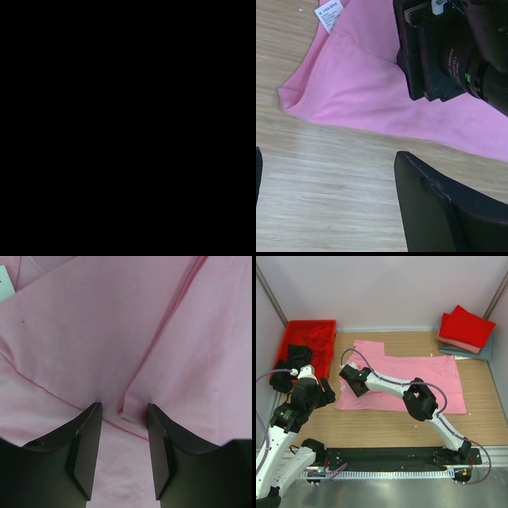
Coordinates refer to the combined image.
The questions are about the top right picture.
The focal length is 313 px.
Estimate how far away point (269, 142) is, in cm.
33.1
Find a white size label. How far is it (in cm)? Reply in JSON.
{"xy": [328, 11], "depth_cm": 34.3}
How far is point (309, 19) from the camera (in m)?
0.340
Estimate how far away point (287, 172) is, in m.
0.336
